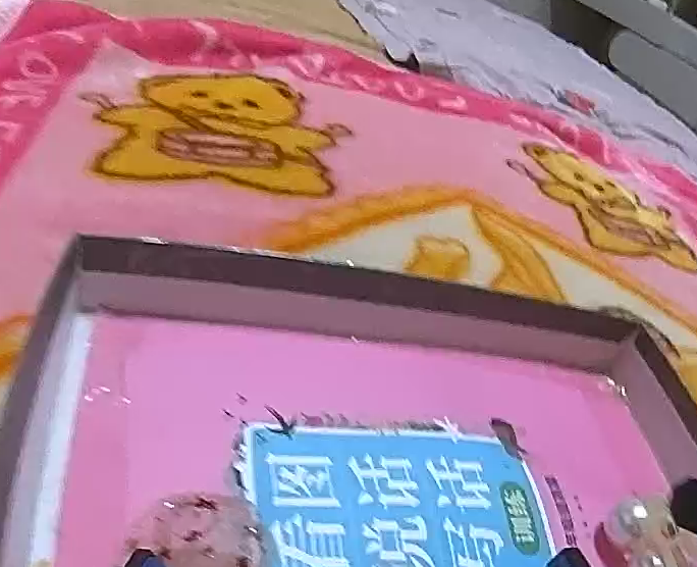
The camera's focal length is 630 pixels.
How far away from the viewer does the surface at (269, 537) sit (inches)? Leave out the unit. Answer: 7.7
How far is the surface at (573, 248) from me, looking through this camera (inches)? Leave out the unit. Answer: 18.5
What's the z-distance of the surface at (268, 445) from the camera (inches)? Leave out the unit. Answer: 9.1
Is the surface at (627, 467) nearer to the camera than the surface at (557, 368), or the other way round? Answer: surface at (627, 467)
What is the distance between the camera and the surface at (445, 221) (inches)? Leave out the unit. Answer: 17.0
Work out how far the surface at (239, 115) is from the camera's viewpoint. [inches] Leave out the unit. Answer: 18.9
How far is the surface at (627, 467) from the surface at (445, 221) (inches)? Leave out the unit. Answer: 8.3
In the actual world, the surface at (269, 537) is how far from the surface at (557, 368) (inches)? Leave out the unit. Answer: 7.9
